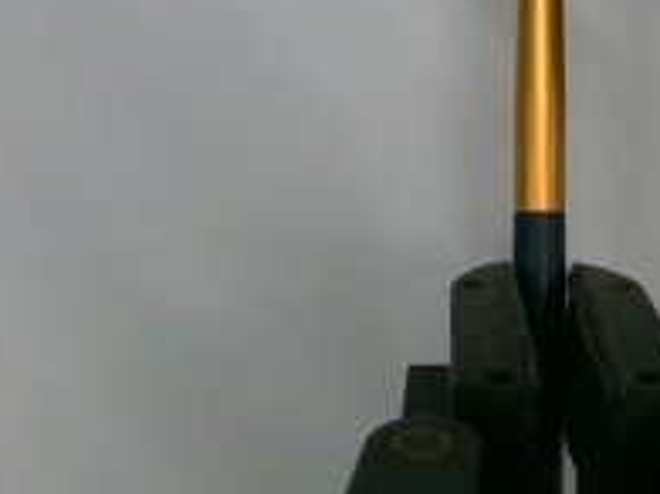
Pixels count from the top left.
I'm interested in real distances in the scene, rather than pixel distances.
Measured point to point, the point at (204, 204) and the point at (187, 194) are 0.3 cm apart.
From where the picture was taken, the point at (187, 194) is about 13.3 cm away.
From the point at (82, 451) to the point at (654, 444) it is 10.0 cm.
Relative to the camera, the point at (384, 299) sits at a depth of 12.5 cm.
